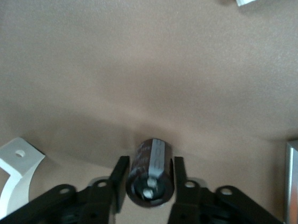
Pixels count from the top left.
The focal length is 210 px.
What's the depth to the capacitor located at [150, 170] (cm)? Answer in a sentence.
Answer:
Seen from the camera, the capacitor located at [150, 170] lies at a depth of 12.4 cm.
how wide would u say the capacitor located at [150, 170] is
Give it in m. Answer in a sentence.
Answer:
Width-wise, the capacitor located at [150, 170] comes in at 0.027 m.
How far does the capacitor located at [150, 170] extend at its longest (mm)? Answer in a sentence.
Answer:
In real life, the capacitor located at [150, 170] is about 46 mm long.
